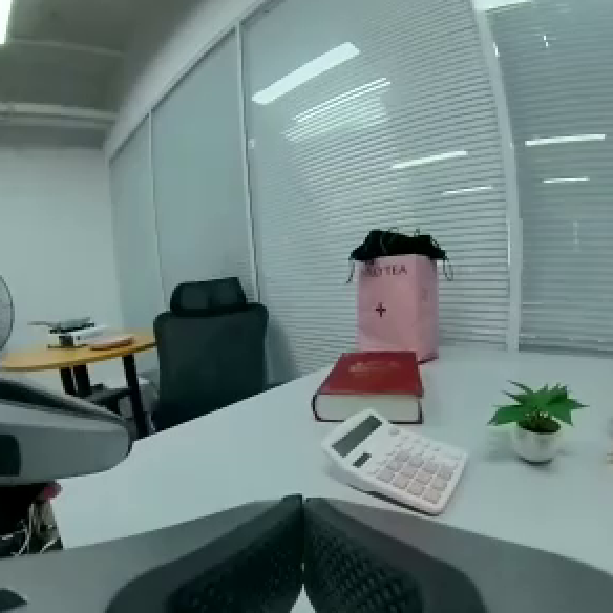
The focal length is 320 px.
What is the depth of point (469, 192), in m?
0.838
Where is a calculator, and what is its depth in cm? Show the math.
Pixel: (397, 462)
Endpoints: (332, 435), (454, 488)
Size in pixels = sqrt((454 - 332)**2 + (488 - 435)**2) = 133 px
Physical size ~ 15.0 cm
Distance from the camera = focal length * physical size / size in pixels = 320 * 15.0 / 133 = 36.1 cm
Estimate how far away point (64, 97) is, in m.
2.310
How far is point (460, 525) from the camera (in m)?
0.262
